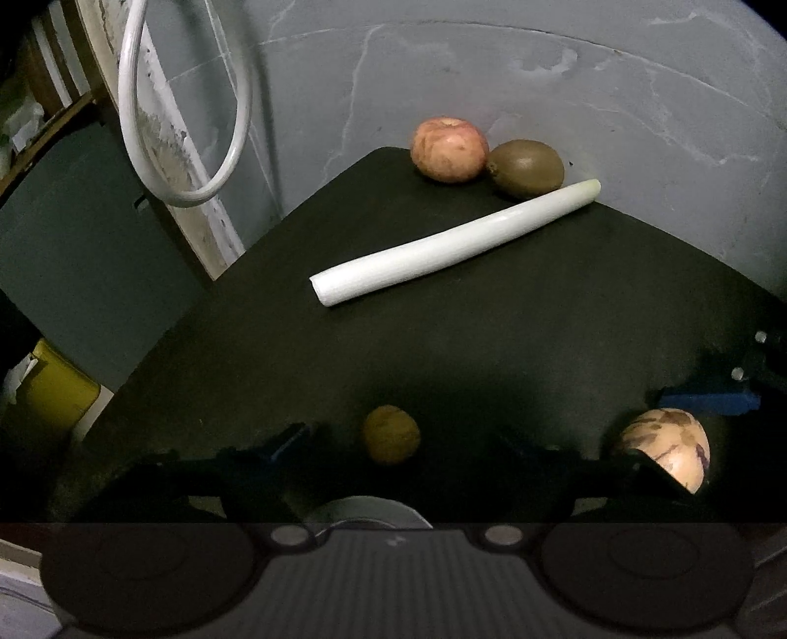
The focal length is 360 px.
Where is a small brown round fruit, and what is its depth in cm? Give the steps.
Pixel: (391, 440)
Opposite edges: (376, 408), (403, 462)
Size in the image = √((403 - 376)² + (462 - 408)²) = 60 px
Physical size ≈ 2.7 cm
Depth = focal length · physical size / size in the image = 360 · 2.7 / 60 = 16.2 cm
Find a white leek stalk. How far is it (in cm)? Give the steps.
Pixel: (458, 240)
Opposite edges: (453, 227), (464, 260)
Size in the image = √((464 - 453)² + (260 - 227)²) = 35 px
Physical size ≈ 2.3 cm
Depth = focal length · physical size / size in the image = 360 · 2.3 / 35 = 23.7 cm
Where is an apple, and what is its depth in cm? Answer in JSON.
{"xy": [449, 149], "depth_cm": 26.3}
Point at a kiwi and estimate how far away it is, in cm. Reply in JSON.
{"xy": [527, 169], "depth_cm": 24.5}
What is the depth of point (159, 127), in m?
0.342
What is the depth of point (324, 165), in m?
0.437
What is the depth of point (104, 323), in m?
0.680
